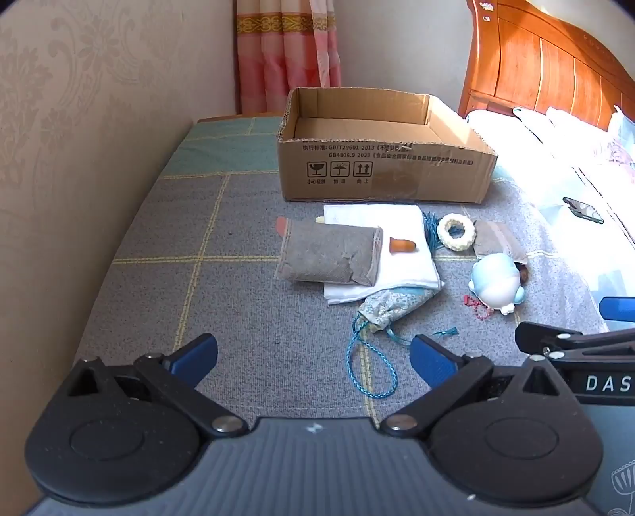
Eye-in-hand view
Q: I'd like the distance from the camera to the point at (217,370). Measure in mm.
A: 200
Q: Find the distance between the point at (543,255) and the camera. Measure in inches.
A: 10.8
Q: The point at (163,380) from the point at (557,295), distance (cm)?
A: 34.3
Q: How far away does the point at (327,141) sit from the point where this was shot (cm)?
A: 27.0
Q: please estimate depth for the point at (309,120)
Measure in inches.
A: 18.2
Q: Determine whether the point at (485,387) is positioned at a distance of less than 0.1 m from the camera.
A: yep
